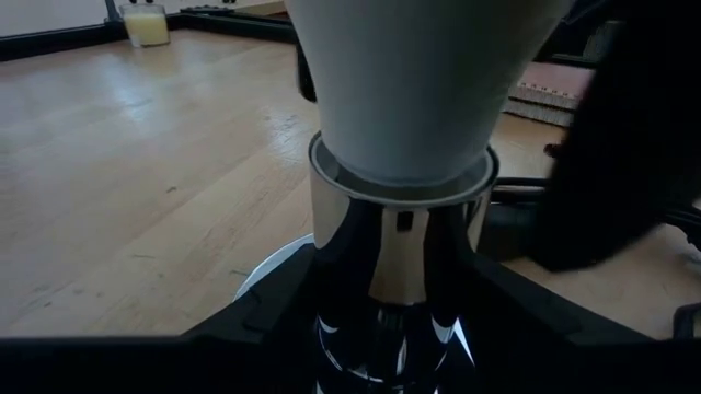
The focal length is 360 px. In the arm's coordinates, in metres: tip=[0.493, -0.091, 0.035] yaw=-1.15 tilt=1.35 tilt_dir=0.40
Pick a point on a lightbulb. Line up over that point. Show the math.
Lightbulb: at (411, 81)
Where the gripper would land: (368, 342)
Error right in the image ≈ -0.007 m (measured parallel to the ground, though from here the point appears right of the landing spot)
Error up in the image ≈ -0.024 m (measured parallel to the ground, though from here the point appears above the landing spot)
Image right, in the arm's axes = (cos(yaw), sin(yaw)) = (cos(-1.15), sin(-1.15)) = (0.408, -0.913)
Image up, in the arm's axes = (-sin(yaw), cos(yaw)) = (0.913, 0.408)
Move = error right × image right + error up × image up = -0.007 × (0.408, -0.913) + (-0.024) × (0.913, 0.408) = (-0.025, -0.003) m
Target = tip + move = (0.493, -0.091) + (-0.025, -0.003) = (0.468, -0.094) m
Length of the move = √((-0.025)² + (-0.003)²) = 0.025 m
Already lined up (within 0.02 m)? 0.025 ≥ 0.02, so no
